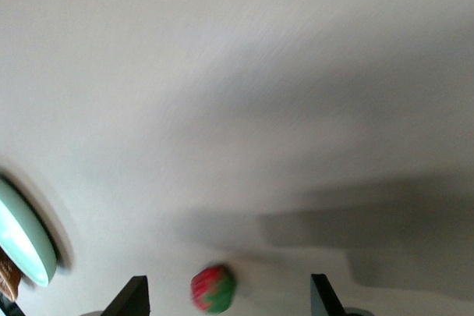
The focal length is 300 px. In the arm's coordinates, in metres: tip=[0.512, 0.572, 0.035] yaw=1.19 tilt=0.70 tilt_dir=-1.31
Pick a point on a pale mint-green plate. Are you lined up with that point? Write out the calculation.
Pale mint-green plate: pixel (35, 250)
Going straight down, the gripper lands at: (264, 244)
Error right in the picture: about -0.322 m
Error up in the picture: about -0.145 m
Picture right, in the arm's axes = (cos(yaw), sin(yaw)) = (cos(1.19), sin(1.19)) = (0.372, 0.928)
Picture up, in the arm's axes = (-sin(yaw), cos(yaw)) = (-0.928, 0.372)
Move = error right * picture right + error up * picture up = -0.322 * (0.372, 0.928) + (-0.145) * (-0.928, 0.372) = (0.015, -0.353) m
Goal = tip + move = (0.512, 0.572) + (0.015, -0.353) = (0.527, 0.219) m
Length of the move = sqrt(0.015^2 + (-0.353)^2) = 0.353 m
Lined up (within 0.02 m)? 0.353 >= 0.02, so no
